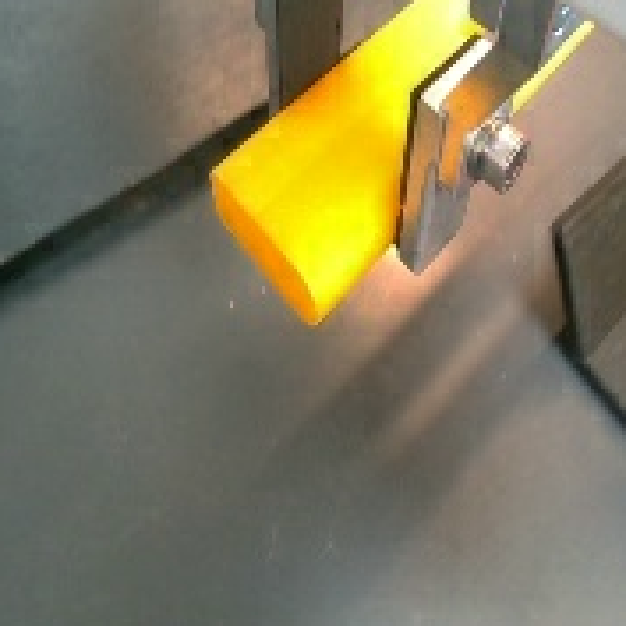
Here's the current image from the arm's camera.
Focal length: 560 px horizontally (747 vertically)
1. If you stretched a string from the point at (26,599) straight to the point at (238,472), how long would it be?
6.8 centimetres
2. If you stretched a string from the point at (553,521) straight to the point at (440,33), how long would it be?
12.3 centimetres
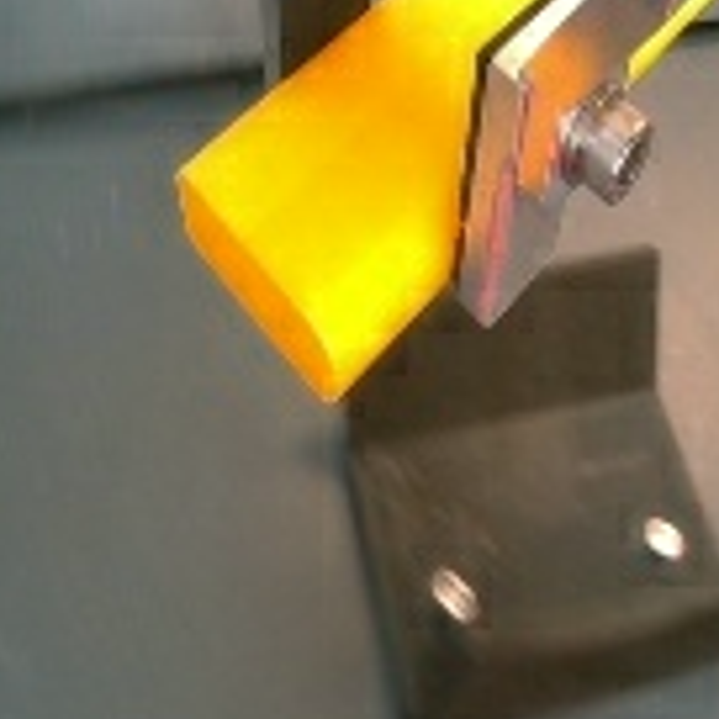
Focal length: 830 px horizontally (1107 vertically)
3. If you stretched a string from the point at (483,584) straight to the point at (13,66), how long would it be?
24.1 centimetres
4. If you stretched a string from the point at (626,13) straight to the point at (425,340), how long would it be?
17.5 centimetres
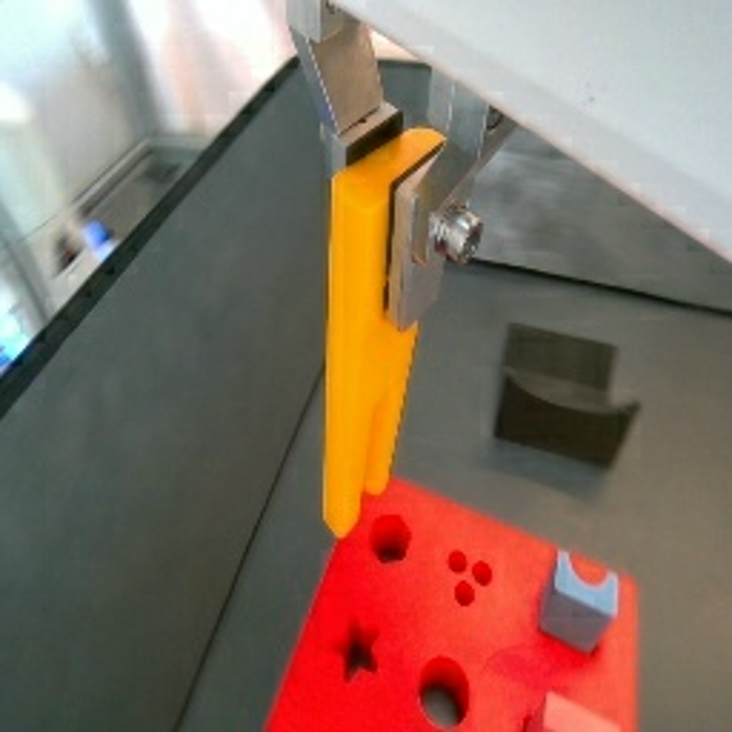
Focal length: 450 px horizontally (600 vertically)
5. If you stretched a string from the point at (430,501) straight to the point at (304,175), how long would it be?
37.1 centimetres
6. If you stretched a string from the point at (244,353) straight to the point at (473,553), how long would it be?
27.0 centimetres
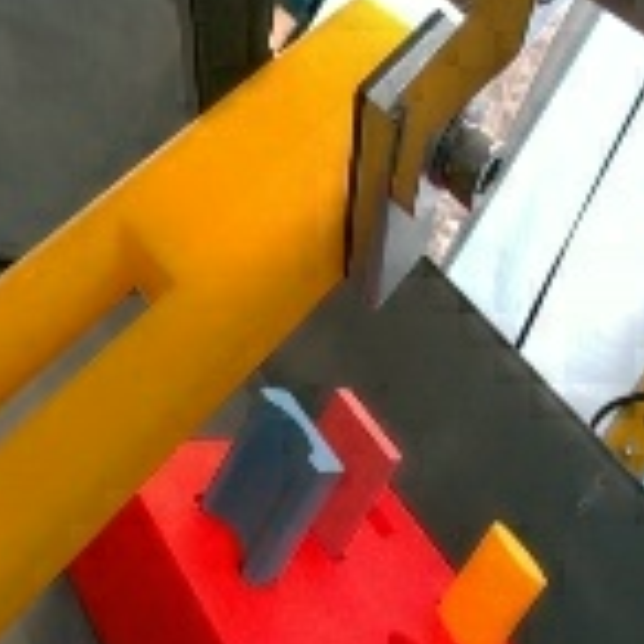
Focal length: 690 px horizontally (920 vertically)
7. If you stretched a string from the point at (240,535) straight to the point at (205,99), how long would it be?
19.1 centimetres
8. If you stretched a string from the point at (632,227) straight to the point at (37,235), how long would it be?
47.2 centimetres
